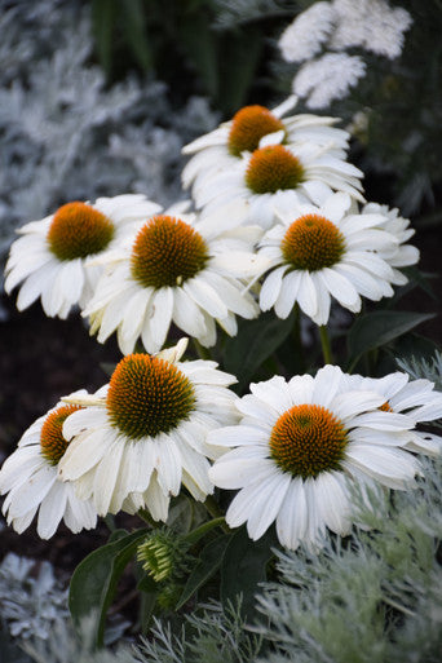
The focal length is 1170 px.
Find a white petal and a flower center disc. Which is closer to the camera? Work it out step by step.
White petal: pixel (160, 315), depth ≈ 52.6 cm
Flower center disc: pixel (147, 396), depth ≈ 47.8 cm
Depths: 47.8 < 52.6
Closer to the camera: flower center disc
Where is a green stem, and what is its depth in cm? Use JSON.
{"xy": [326, 345], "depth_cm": 54.8}
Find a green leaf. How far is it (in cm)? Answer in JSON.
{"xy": [101, 579], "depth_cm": 50.7}
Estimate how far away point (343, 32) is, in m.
0.69
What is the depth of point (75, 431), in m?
0.48
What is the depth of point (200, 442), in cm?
47.7
